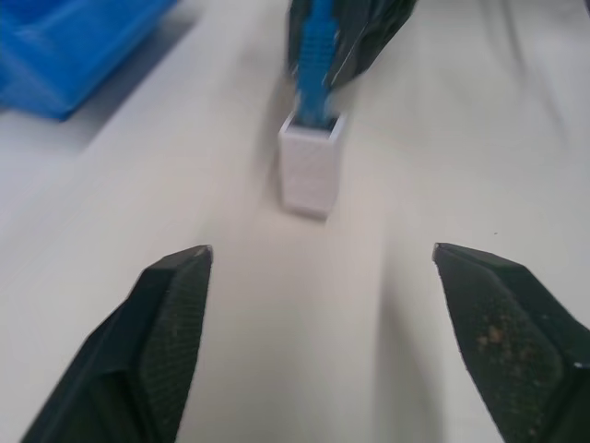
**Question:** What is the depth value of the spot at pixel (326, 413)?
**Answer:** I'd estimate 11.3 cm.

**Question:** At which pixel can you see the white coupler, and how far away, in cm? It may not be in the frame, in which case answer "can't see it".
**Answer:** (312, 171), 13.8 cm

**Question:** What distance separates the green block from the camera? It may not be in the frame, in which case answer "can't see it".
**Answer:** can't see it

